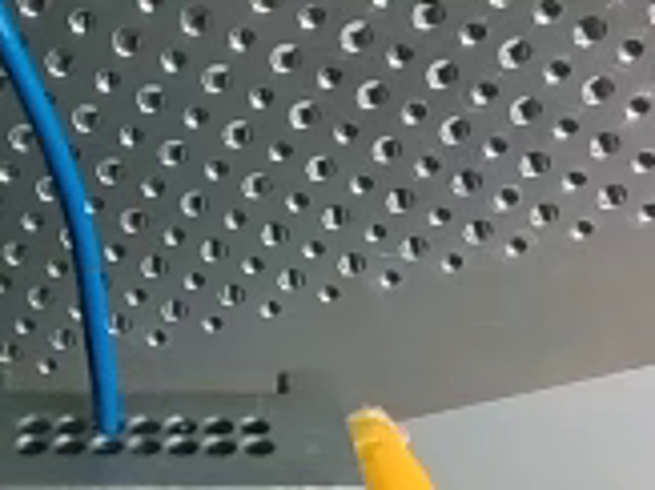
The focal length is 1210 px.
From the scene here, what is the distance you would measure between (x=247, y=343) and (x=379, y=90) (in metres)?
0.103

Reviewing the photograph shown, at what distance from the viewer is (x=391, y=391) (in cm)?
43.3

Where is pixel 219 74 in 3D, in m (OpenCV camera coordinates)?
(-0.031, -0.049, 0.349)

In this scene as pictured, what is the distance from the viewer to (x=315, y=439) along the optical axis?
131 millimetres

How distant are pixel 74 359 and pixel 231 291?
0.060m

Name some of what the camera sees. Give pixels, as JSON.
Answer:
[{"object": "connector", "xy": [146, 435]}]

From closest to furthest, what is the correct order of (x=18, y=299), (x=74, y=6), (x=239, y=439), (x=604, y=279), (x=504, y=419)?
(x=239, y=439) < (x=74, y=6) < (x=18, y=299) < (x=604, y=279) < (x=504, y=419)

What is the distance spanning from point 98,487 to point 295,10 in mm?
232

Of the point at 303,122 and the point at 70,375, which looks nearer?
the point at 303,122

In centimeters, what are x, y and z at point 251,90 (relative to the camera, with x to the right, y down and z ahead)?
(-2.2, -4.4, 34.8)

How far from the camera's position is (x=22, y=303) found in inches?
15.24

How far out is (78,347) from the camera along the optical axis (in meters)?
0.402

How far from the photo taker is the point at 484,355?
16.83 inches

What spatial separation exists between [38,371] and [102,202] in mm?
75

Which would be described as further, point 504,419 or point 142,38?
point 504,419

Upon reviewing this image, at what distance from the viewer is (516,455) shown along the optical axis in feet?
1.519

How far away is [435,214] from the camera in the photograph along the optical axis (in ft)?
1.278

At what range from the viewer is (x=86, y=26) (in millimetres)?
331
